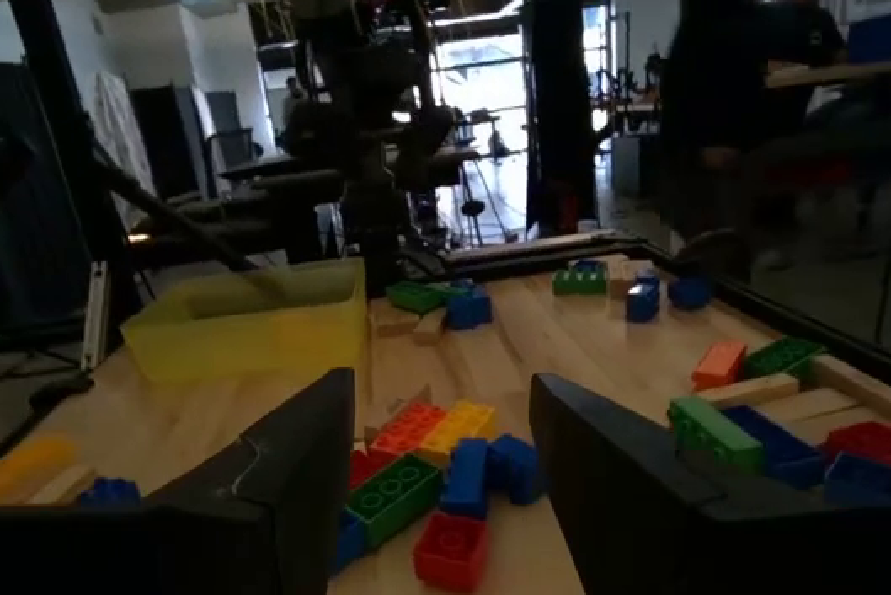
Prompt: If the photo is flipped horizontally, on which side of the green plate brick near x=396, y=496 would the orange brick near x=721, y=361 appear: left or right?
Response: left

Prompt: To drag a selection box from the center of the green plate brick near x=396, y=496 to the center of the orange brick near x=721, y=361 in top-origin pixel coordinates, would the y displacement be negative or positive?
Response: negative

Prompt: Suppose the robot picks up the orange brick near x=721, y=361, then the green plate brick near x=396, y=496. Which way does its hand move between the picks, right or left?
Response: left

Prompt: If a printer prints this photo starting from its bottom edge, which of the green plate brick near x=396, y=496 or the orange brick near x=721, y=361 gets printed first?
Response: the green plate brick

